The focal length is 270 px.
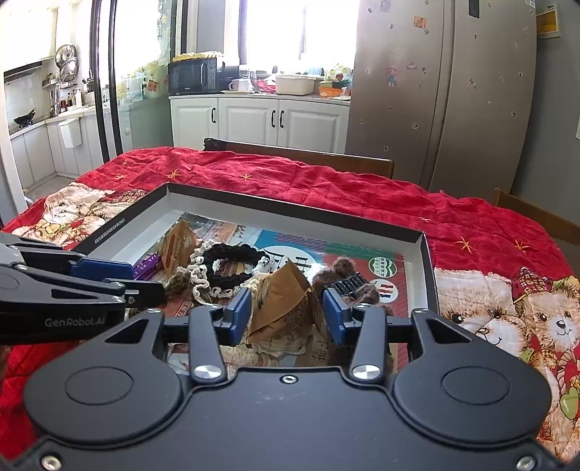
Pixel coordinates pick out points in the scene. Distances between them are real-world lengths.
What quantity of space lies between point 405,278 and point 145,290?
22.3 cm

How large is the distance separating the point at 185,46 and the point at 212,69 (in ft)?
2.054

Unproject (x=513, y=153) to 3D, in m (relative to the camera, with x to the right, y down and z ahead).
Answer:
(1.091, -0.363, 0.932)

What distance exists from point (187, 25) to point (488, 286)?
8.310ft

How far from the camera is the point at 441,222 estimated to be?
0.352 metres

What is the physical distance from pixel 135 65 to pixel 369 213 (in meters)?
2.034

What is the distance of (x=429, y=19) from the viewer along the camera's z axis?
783mm

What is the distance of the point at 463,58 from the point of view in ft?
2.700

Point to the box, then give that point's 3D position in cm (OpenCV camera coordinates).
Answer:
(427, 268), at (12.4, 3.6, 21.7)

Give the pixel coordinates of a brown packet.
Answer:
(285, 290)

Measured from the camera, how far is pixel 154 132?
190.2 cm

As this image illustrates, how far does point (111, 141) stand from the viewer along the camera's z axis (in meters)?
1.498

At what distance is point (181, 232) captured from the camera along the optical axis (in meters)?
0.221

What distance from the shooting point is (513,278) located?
0.239 meters

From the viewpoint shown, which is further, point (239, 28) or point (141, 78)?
point (239, 28)

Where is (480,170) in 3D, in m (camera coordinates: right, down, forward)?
(0.922, -0.278, 1.037)

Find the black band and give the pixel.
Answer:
(232,265)

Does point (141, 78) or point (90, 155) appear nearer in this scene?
point (141, 78)

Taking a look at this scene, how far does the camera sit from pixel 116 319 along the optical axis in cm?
10.9
